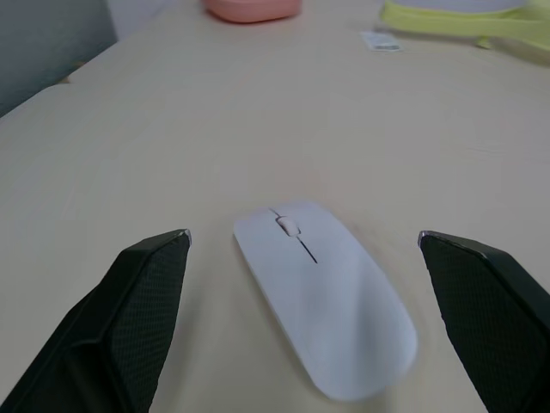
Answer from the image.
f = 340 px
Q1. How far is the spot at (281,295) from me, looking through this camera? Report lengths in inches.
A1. 6.4 inches.

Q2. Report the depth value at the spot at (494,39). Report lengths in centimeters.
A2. 46.9 centimeters.

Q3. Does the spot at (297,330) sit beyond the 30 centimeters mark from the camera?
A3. No.

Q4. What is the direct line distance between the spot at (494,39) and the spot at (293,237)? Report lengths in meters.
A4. 0.482 meters.

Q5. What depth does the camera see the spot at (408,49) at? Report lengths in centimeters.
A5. 44.8 centimeters.

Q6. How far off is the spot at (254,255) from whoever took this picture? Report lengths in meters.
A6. 0.179 meters.

